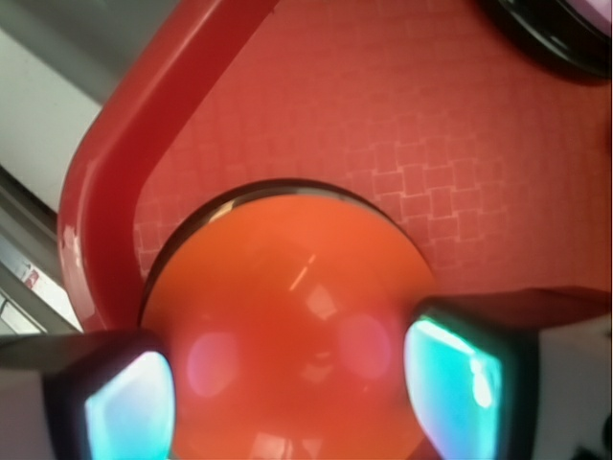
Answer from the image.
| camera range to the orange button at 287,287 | 3.0 inches |
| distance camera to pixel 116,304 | 3.8 inches |
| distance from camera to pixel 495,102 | 3.9 inches |
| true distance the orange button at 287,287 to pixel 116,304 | 2.3 inches |
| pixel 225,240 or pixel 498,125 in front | pixel 225,240 |
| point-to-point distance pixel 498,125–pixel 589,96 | 1.5 inches |
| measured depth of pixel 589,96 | 3.8 inches |
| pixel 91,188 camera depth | 3.7 inches |
